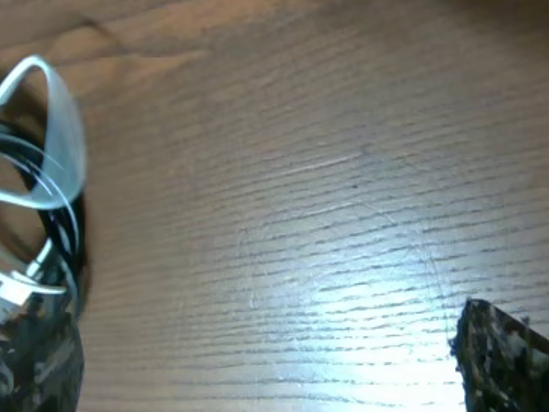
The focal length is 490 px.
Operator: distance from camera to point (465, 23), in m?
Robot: It's about 0.172 m away.
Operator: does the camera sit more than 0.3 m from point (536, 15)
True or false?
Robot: false
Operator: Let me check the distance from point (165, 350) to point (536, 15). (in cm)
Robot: I get 21.7 cm.
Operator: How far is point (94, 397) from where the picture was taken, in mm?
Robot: 275 mm, roughly.
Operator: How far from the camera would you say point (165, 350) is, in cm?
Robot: It's about 25.1 cm away.
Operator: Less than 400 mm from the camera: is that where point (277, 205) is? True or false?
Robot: true
